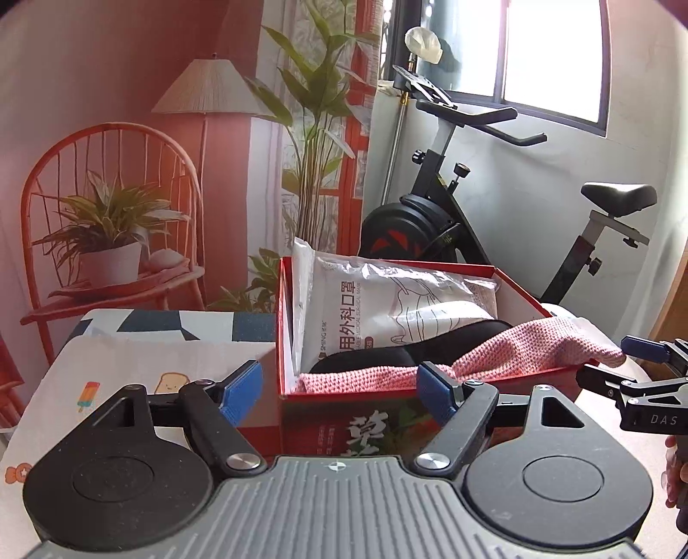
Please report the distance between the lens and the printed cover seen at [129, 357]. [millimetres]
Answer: 366
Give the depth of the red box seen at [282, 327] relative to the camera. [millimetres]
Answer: 264
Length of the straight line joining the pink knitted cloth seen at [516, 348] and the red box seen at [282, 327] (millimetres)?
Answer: 208
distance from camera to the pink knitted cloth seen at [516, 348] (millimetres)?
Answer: 253
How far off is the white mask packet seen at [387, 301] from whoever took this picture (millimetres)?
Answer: 369
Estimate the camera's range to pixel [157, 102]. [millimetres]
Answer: 470
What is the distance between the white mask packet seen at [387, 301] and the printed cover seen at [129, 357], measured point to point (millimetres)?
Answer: 351
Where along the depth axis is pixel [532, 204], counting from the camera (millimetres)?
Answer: 1021
